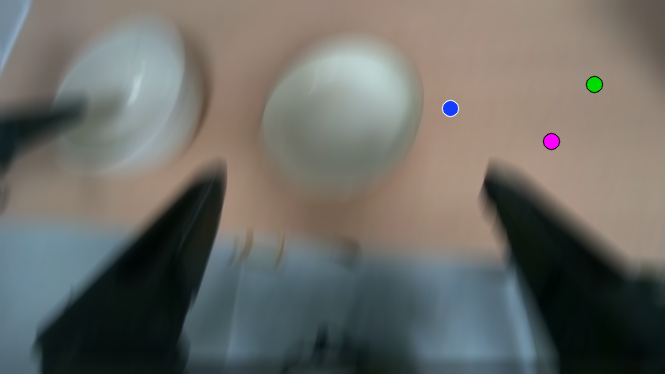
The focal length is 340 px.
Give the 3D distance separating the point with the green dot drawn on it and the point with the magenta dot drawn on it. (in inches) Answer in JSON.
{"value_in": 2.5}
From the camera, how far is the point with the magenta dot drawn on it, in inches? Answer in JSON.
{"value_in": 11.0}
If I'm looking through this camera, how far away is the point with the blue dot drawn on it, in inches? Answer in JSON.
{"value_in": 12.2}
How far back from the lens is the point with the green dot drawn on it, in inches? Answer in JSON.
{"value_in": 11.1}
